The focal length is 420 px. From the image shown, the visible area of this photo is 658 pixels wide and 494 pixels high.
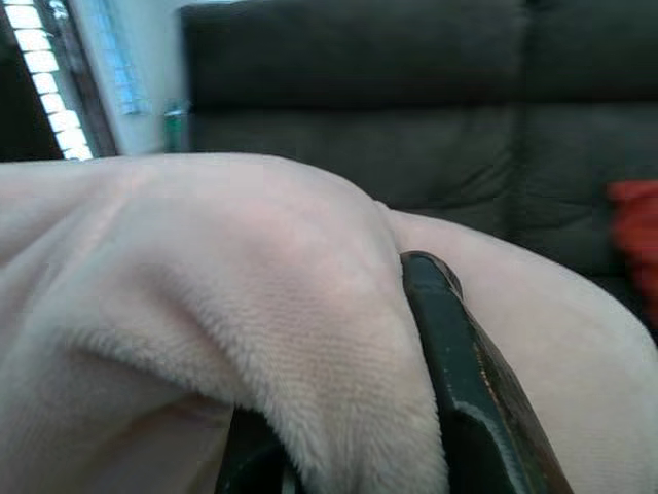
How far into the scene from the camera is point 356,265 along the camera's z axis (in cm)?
6.3

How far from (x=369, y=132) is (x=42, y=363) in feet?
2.67

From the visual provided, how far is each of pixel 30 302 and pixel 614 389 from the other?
0.348 ft

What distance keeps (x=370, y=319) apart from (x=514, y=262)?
6.0cm

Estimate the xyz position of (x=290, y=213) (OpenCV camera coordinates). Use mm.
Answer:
(-6, -4, 66)

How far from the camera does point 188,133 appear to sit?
35.81 inches

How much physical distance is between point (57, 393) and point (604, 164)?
948mm

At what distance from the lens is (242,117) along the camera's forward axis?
86.7cm

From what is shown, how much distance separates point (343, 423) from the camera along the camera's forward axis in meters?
0.05

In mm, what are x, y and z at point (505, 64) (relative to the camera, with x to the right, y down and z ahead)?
(340, -331, 792)

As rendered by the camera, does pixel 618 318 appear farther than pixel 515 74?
No

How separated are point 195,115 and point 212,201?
35.86 inches

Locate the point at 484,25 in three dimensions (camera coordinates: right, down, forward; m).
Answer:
(0.294, -0.397, 0.776)

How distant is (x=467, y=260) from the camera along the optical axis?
0.10m

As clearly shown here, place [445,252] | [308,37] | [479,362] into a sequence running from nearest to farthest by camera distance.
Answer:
1. [479,362]
2. [445,252]
3. [308,37]

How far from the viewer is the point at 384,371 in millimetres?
55

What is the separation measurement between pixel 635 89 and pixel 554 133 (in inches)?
6.41

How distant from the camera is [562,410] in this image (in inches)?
2.86

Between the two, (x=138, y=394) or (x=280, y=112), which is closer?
(x=138, y=394)

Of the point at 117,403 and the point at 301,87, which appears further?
the point at 301,87

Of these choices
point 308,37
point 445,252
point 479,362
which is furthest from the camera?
point 308,37

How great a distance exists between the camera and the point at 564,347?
0.262ft

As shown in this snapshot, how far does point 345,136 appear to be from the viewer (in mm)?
837
